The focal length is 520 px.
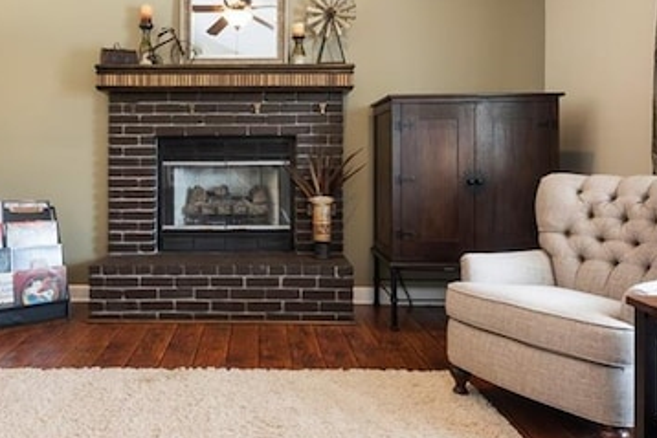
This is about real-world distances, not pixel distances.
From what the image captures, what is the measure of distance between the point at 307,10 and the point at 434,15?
87 cm

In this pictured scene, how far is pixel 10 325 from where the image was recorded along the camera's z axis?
2.88 meters

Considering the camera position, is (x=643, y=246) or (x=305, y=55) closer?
(x=643, y=246)

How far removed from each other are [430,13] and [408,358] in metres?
2.27

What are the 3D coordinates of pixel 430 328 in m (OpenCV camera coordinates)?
(0.56, 0.62, 3.32)

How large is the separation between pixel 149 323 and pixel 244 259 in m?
0.70

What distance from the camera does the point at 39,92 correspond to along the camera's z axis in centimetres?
326

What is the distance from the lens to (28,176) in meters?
3.32

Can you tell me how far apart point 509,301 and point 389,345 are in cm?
93

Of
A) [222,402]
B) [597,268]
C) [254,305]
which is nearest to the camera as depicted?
[222,402]

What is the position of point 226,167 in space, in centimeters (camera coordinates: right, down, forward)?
(-74, -37, 364)

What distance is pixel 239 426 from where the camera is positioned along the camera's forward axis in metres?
1.98

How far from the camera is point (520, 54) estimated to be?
3759 mm

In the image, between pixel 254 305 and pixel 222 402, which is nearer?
pixel 222 402

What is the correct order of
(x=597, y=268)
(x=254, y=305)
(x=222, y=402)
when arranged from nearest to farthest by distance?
(x=222, y=402) < (x=597, y=268) < (x=254, y=305)

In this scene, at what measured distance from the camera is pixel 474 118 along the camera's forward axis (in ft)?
10.4

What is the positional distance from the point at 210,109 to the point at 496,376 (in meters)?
2.28

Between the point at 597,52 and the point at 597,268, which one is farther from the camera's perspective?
the point at 597,52

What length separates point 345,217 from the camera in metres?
3.70

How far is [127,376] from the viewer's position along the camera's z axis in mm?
2314

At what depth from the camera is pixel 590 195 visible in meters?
2.64

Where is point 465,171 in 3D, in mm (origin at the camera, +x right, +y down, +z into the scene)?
(763, -296, 3215)

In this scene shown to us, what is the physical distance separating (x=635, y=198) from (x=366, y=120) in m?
1.67
